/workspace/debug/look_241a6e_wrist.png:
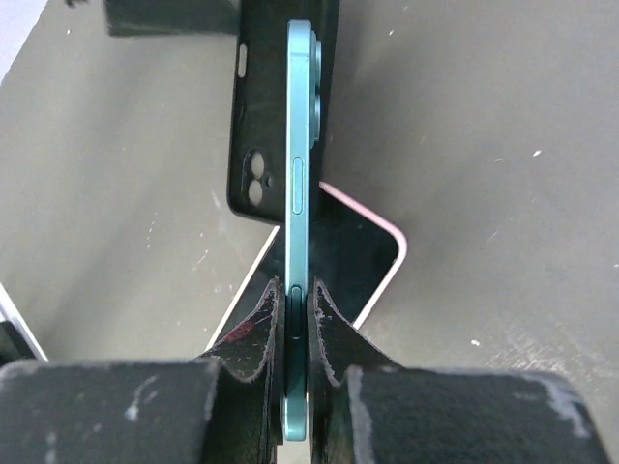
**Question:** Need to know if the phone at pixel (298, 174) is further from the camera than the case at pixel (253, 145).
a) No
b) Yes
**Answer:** a)

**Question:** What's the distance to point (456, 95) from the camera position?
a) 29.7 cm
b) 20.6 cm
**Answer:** b)

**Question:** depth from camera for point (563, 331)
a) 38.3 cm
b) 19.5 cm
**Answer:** b)

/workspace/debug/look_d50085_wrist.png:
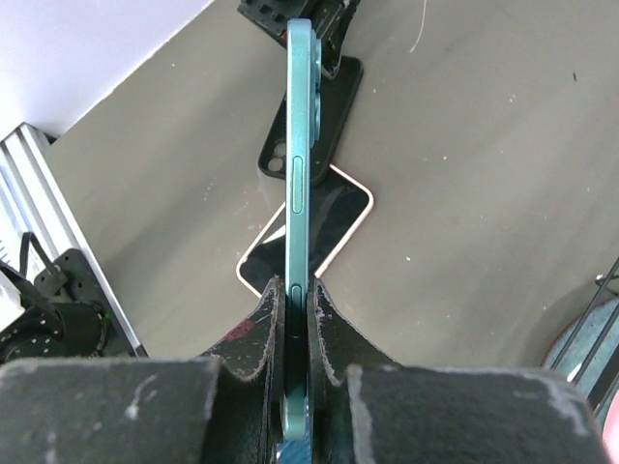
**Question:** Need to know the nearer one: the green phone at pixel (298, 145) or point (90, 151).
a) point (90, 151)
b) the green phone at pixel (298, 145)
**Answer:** b)

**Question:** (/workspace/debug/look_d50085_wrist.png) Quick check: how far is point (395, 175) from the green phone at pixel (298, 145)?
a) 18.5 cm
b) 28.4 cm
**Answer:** b)

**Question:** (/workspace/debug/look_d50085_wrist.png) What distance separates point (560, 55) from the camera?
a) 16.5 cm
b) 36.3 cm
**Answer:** b)

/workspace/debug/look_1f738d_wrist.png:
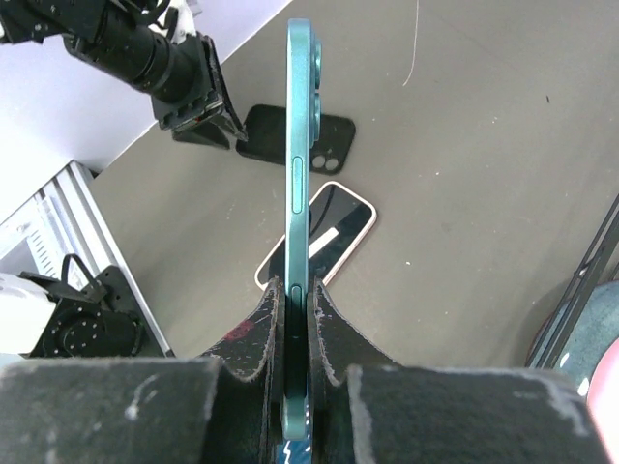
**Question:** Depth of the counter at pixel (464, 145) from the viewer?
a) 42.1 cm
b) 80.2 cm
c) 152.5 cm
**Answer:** a)

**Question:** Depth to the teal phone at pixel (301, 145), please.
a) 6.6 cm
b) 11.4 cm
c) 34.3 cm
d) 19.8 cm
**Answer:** b)

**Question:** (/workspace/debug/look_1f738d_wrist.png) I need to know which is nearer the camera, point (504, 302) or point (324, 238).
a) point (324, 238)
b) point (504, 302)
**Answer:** b)

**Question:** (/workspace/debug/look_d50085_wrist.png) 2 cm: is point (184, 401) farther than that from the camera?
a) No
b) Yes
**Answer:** b)

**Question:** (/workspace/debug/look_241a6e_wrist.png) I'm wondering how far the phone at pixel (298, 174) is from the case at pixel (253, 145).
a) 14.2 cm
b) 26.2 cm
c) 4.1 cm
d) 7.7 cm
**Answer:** a)

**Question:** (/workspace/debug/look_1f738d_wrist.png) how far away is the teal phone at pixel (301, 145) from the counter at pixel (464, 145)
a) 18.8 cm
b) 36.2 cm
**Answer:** b)

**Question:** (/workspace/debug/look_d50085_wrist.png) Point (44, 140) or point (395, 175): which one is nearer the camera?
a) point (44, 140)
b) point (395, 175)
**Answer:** b)

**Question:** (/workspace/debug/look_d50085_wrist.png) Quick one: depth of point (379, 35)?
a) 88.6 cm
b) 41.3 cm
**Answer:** b)

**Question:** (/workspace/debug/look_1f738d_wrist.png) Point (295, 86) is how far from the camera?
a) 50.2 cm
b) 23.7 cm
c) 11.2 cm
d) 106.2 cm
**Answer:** c)

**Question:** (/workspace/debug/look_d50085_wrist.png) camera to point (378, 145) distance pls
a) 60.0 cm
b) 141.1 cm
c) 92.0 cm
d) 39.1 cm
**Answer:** d)

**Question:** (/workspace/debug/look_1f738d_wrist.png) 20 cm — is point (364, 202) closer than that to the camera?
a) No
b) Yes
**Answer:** a)

